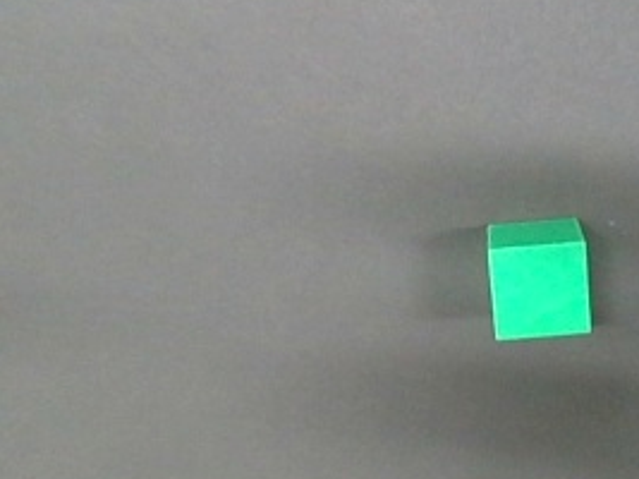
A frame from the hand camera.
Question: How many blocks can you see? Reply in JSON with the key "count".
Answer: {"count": 1}

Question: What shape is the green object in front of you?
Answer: A cube

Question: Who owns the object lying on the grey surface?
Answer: I can't tell who owns it from the photo.

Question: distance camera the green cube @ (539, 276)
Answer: Around 0.328 metres

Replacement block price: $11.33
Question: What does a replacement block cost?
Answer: It costs $11.33

